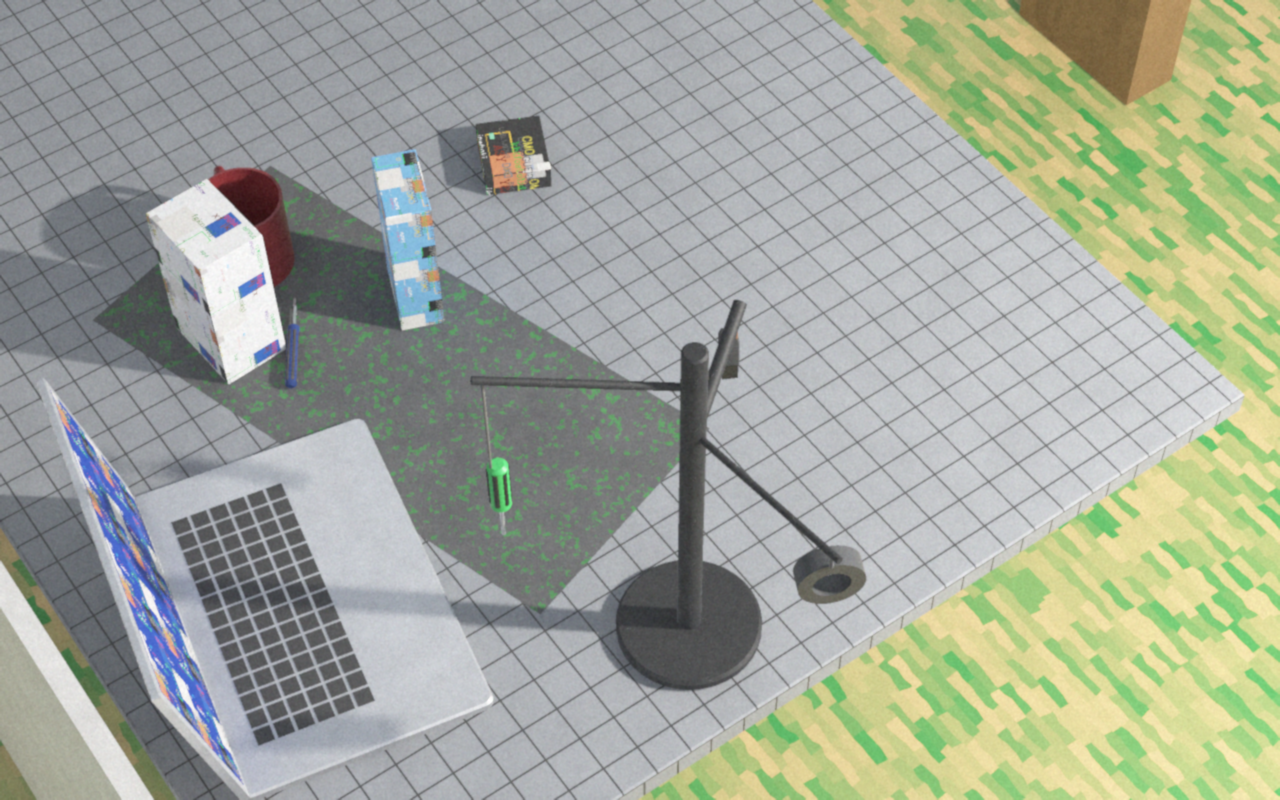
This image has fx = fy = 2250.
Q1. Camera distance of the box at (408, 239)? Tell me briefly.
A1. Close to 2.20 meters.

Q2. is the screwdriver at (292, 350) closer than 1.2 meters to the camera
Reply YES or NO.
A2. NO.

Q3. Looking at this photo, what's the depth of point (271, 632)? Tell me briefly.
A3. 2.08 meters or so.

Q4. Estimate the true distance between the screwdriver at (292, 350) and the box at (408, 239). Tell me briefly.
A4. Close to 0.18 meters.

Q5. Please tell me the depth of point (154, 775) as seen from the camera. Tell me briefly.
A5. Somewhere near 3.05 meters.

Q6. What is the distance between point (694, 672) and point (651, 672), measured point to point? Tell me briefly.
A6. Looks like 0.04 meters.

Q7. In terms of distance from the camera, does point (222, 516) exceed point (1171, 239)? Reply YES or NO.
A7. NO.

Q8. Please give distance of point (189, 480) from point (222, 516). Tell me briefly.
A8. They're about 0.06 meters apart.

